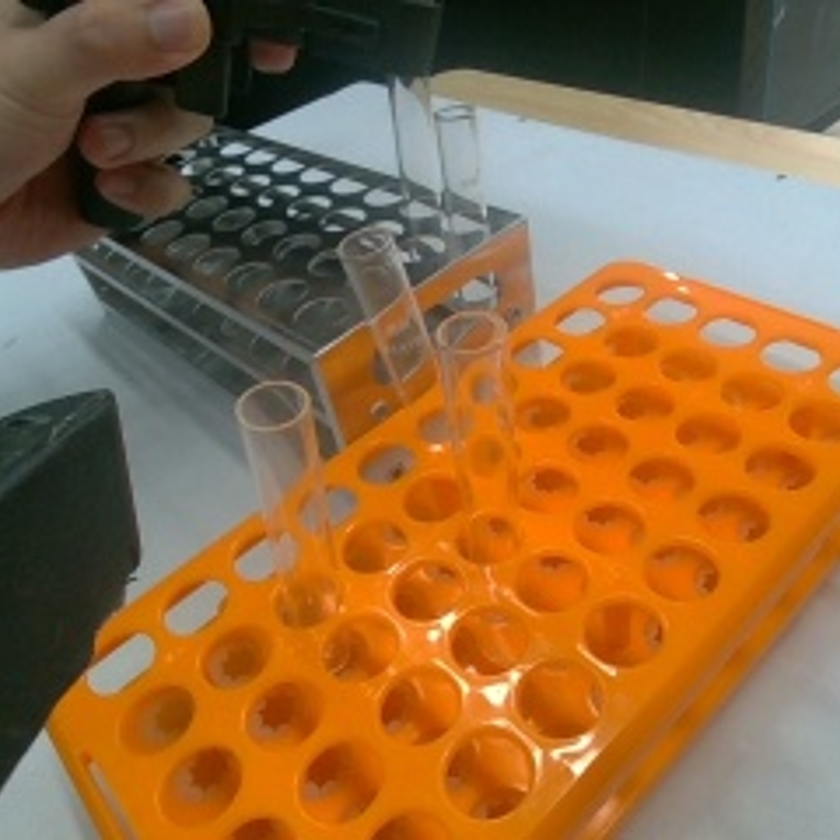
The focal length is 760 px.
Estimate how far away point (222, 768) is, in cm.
17.4
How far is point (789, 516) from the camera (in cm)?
19.2
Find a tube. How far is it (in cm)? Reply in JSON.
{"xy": [278, 418], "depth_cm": 15.9}
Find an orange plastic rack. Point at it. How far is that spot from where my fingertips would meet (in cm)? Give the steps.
Where the fingertips would meet: pixel (513, 478), depth ≈ 11.2 cm
Orange plastic rack: pixel (484, 708), depth ≈ 16.8 cm
Ahead = object depth - fingertip depth = 16.8 - 11.2 = 5.6 cm
Right of the fingertips ≈ -0.2 cm
Down from the fingertips ≈ 5.5 cm
Straight-line distance = sqrt(ahead^2 + right^2 + down^2) = sqrt(5.6^2 + (-0.2)^2 + 5.5^2) = 7.9 cm
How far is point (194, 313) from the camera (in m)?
0.321
